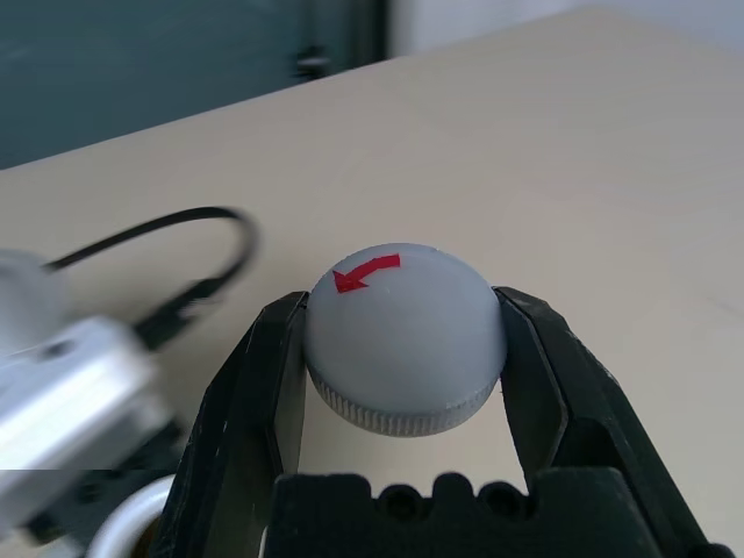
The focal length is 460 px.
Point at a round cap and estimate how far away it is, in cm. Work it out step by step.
Location: (407, 342)
Edge pixels: (305, 339), (505, 339)
Apparent span = 505 - 305 = 200 px
Actual span: about 4.9 cm
Depth = focal length * actual span / apparent span = 460 * 4.9 / 200 = 11.3 cm
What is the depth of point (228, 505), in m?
0.070
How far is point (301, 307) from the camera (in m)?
0.117
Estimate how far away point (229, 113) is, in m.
0.683
